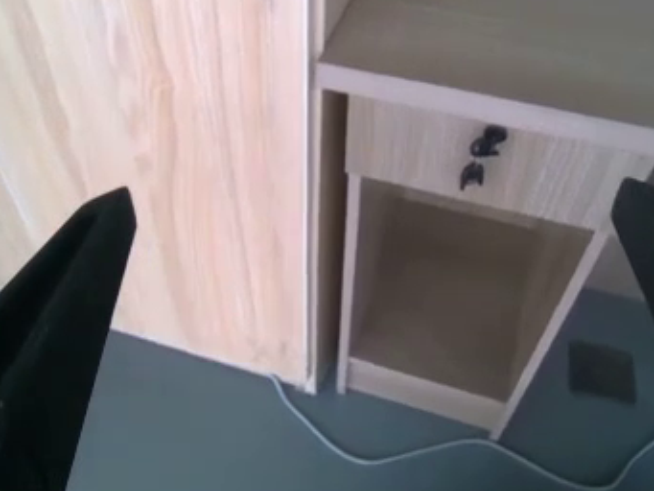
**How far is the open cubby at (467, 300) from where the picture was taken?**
Depth: 1097 mm.

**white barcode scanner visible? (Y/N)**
N

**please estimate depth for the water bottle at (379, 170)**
This photo doesn't show any water bottle.

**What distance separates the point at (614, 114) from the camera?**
The camera is 552 mm from the point at (614, 114).

